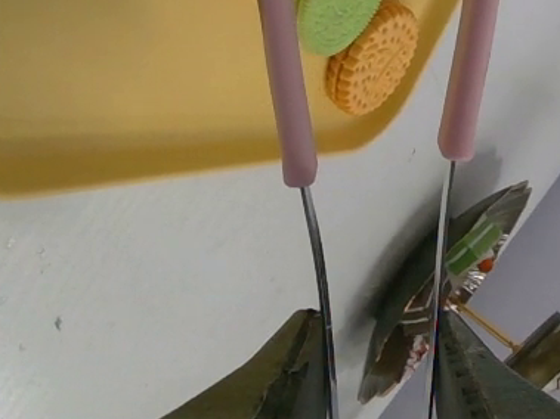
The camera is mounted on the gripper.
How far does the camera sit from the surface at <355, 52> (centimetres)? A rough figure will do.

25 centimetres

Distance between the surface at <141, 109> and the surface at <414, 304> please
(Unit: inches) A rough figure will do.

13 inches

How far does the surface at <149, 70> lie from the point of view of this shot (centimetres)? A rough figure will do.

19 centimetres

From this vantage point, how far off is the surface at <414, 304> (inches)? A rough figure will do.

19 inches

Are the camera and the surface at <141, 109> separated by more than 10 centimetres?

yep

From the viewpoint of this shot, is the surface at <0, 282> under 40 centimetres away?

yep

